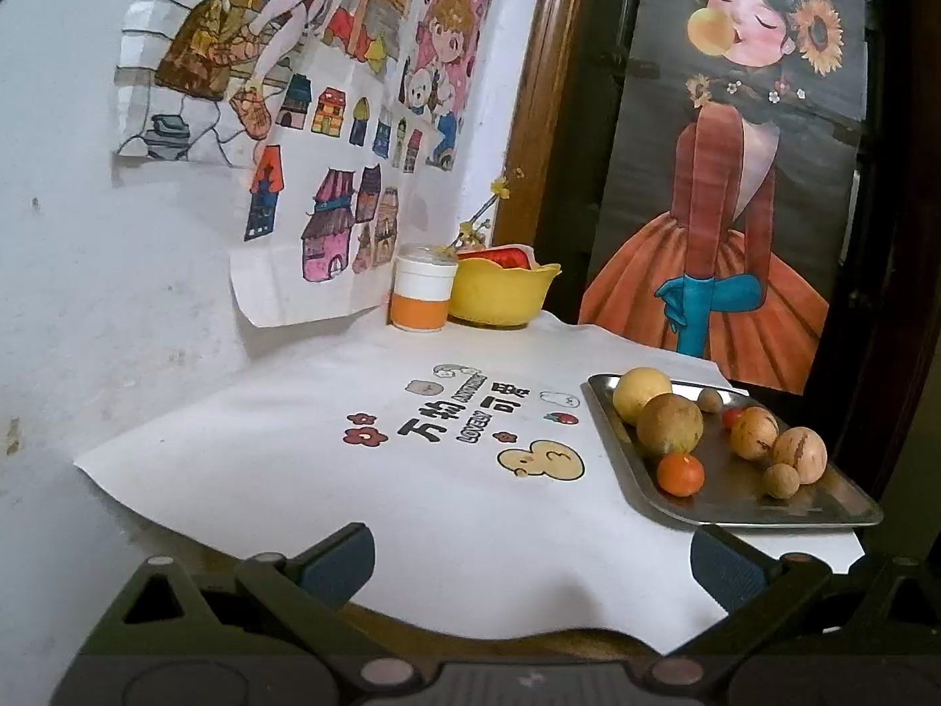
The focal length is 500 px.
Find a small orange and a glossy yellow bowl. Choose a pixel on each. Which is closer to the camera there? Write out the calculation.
Small orange: pixel (682, 476), depth ~ 32.3 cm
Glossy yellow bowl: pixel (492, 295), depth ~ 68.8 cm
Comparison: 32.3 < 68.8
Closer to the camera: small orange
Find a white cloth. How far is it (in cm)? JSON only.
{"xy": [481, 551], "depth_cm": 23.5}
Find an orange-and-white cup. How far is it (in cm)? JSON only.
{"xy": [426, 274], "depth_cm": 60.6}
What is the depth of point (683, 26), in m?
0.851
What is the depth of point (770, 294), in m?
1.043
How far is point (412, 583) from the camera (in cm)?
20.3
